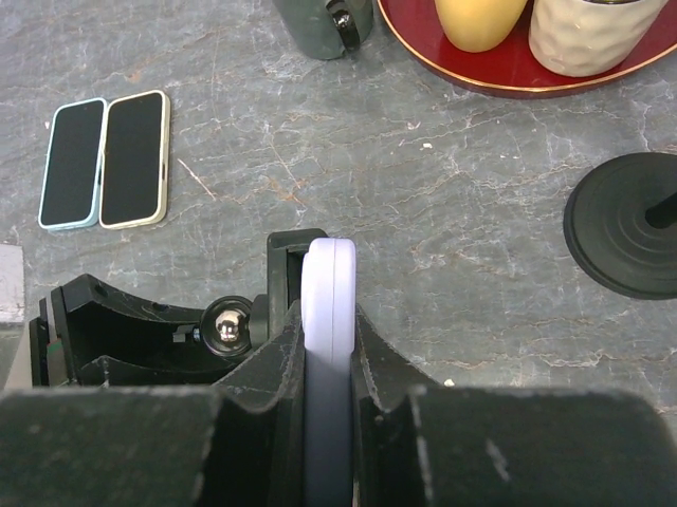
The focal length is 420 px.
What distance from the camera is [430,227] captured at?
0.35 m

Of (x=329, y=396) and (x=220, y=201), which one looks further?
(x=220, y=201)

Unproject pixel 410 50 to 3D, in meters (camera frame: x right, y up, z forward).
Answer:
(0.066, 0.181, 0.363)

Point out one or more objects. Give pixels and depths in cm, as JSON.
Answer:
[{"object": "lavender phone", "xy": [330, 306], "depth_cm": 10.6}]

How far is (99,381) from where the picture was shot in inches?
6.01

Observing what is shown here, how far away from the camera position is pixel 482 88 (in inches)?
13.64

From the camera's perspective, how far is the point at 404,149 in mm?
372

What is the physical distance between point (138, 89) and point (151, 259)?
20.7 centimetres

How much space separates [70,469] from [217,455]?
0.01 metres

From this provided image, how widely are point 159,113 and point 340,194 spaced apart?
22.4cm

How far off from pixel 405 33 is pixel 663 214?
26.8 cm

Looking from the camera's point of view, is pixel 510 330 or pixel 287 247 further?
pixel 510 330

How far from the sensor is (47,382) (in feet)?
0.53

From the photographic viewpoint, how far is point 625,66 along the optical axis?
32.9 centimetres

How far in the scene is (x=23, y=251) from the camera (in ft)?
1.50

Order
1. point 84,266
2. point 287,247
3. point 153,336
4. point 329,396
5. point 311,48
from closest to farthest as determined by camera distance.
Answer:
point 329,396 → point 287,247 → point 153,336 → point 311,48 → point 84,266

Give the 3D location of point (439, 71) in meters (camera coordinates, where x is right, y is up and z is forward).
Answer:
(0.089, 0.159, 0.355)

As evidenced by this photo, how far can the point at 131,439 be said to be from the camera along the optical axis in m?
0.03
